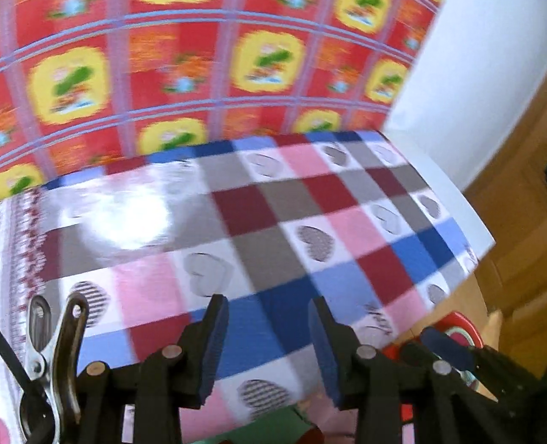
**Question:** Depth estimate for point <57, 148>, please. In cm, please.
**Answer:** Approximately 27.3 cm

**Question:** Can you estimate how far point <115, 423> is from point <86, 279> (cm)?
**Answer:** Approximately 24.8 cm

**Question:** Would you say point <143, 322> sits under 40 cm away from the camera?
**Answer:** Yes

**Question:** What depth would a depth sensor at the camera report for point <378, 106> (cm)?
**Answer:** Approximately 52.0 cm

